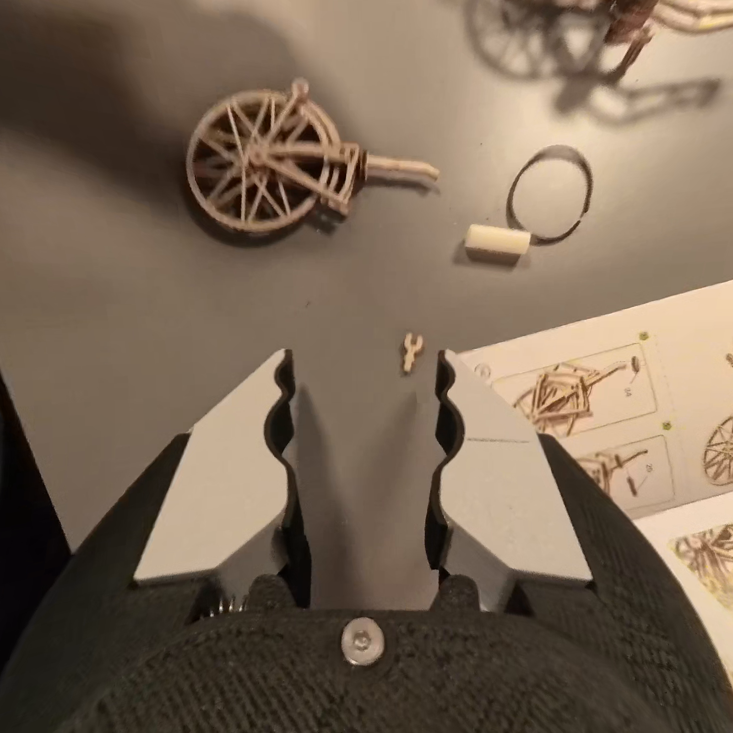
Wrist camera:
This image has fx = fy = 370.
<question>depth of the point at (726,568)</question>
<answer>135mm or so.</answer>
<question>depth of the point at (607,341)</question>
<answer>155mm or so.</answer>
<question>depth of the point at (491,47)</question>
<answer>192mm or so.</answer>
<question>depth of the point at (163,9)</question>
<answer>193mm or so.</answer>
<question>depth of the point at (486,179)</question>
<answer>182mm or so.</answer>
